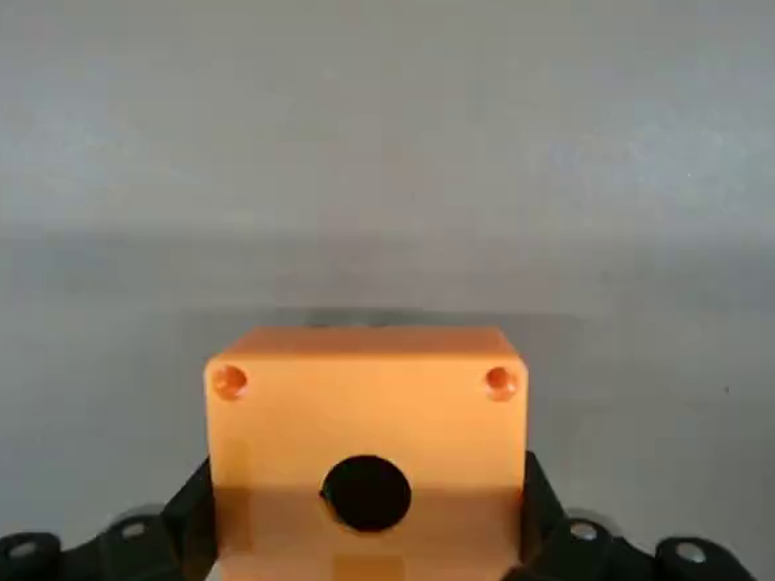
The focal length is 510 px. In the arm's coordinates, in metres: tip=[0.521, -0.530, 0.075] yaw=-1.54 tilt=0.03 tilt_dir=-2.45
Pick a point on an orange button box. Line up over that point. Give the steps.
Orange button box: pixel (365, 447)
Where the gripper would land: (377, 462)
Offset right in the image ≈ -0.001 m
Offset up in the image ≈ 0.020 m
Image right, in the arm's axes = (cos(yaw), sin(yaw)) = (cos(-1.54), sin(-1.54)) = (0.031, -1.000)
Image up, in the arm's axes = (-sin(yaw), cos(yaw)) = (1.000, 0.031)
Move = offset right * image right + offset up * image up = -0.001 * (0.031, -1.000) + 0.020 * (1.000, 0.031) = (0.020, 0.002) m
Target = tip + move = (0.521, -0.530) + (0.020, 0.002) = (0.541, -0.528) m
Distance to move = sqrt(0.020^2 + 0.002^2) = 0.02010 m
Already lined up (within 0.02 m)? 0.02010 >= 0.02, so no
